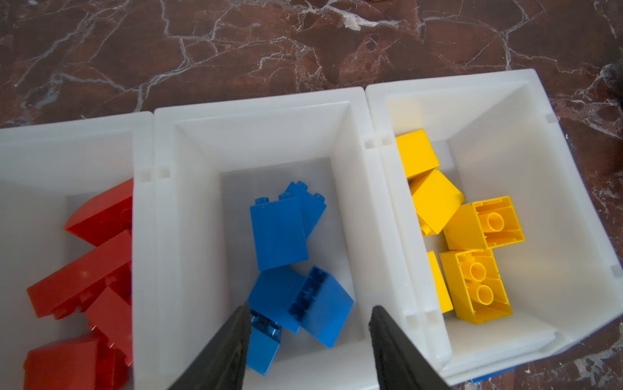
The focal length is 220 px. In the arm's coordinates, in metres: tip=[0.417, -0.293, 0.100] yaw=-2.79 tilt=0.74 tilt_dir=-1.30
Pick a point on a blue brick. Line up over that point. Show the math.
Blue brick: pixel (280, 282)
Spot straight below the gripper: (302, 299)
Error right in the image ≈ -0.015 m
Error up in the image ≈ 0.011 m
Image right, in the arm's axes = (cos(yaw), sin(yaw)) = (cos(-2.79), sin(-2.79)) = (-0.939, -0.344)
Image up, in the arm's axes = (-sin(yaw), cos(yaw)) = (0.344, -0.939)
Move = error right × image right + error up × image up = -0.015 × (-0.939, -0.344) + 0.011 × (0.344, -0.939) = (0.018, -0.005) m
Goal = tip + move = (0.417, -0.293) + (0.018, -0.005) = (0.435, -0.298) m
Distance to move = √(0.018² + (-0.005)²) = 0.019 m
Lined up to begin with (within 0.02 m)? 0.019 < 0.02, so yes
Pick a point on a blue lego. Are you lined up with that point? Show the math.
Blue lego: pixel (275, 217)
Spot straight below the gripper: (302, 299)
Error right in the image ≈ -0.018 m
Error up in the image ≈ 0.049 m
Image right, in the arm's axes = (cos(yaw), sin(yaw)) = (cos(-2.79), sin(-2.79)) = (-0.939, -0.344)
Image up, in the arm's axes = (-sin(yaw), cos(yaw)) = (0.344, -0.939)
Move = error right × image right + error up × image up = -0.018 × (-0.939, -0.344) + 0.049 × (0.344, -0.939) = (0.034, -0.040) m
Goal = tip + move = (0.417, -0.293) + (0.034, -0.040) = (0.451, -0.333) m
Distance to move = √(0.034² + (-0.040)²) = 0.052 m
Lined up (within 0.02 m)? 0.052 ≥ 0.02, so no
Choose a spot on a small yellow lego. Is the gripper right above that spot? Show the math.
Small yellow lego: pixel (470, 267)
Spot straight below the gripper: (302, 299)
Error right in the image ≈ 0.131 m
Error up in the image ≈ 0.018 m
Image right, in the arm's axes = (cos(yaw), sin(yaw)) = (cos(-2.79), sin(-2.79)) = (-0.939, -0.344)
Image up, in the arm's axes = (-sin(yaw), cos(yaw)) = (0.344, -0.939)
Move = error right × image right + error up × image up = 0.131 × (-0.939, -0.344) + 0.018 × (0.344, -0.939) = (-0.117, -0.062) m
Goal = tip + move = (0.417, -0.293) + (-0.117, -0.062) = (0.300, -0.355) m
Distance to move = √((-0.117)² + (-0.062)²) = 0.132 m
Lined up (within 0.02 m)? 0.132 ≥ 0.02, so no
